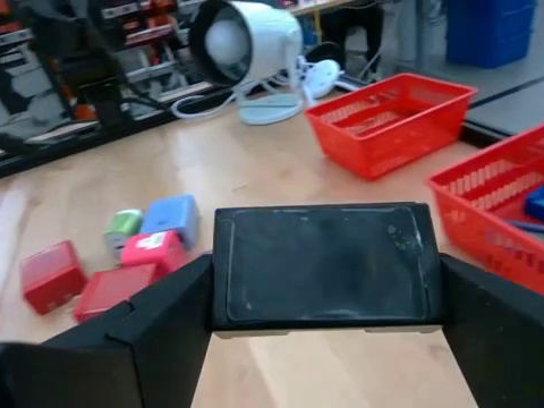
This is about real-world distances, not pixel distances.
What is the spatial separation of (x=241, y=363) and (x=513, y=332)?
0.192m

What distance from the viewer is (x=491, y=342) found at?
7.4 cm

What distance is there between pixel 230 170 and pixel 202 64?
6.54 inches

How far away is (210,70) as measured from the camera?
50.9 cm

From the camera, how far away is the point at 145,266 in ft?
0.951

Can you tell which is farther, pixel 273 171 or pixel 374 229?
pixel 273 171

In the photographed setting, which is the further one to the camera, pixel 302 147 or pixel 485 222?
pixel 302 147

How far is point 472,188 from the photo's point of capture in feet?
0.907

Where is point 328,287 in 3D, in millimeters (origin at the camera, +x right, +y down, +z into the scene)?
(14, 21, 90)

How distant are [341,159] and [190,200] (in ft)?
0.534

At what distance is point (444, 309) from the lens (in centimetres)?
9.0

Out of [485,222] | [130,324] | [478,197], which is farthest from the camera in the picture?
[478,197]

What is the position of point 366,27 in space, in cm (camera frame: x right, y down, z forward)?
(70.7, -131.4, 269.1)

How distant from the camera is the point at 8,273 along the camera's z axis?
1.222 ft

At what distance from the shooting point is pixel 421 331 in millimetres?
91

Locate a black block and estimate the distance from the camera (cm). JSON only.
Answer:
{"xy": [319, 266], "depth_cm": 9.2}

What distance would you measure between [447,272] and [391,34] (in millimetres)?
3543

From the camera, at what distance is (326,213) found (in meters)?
0.099
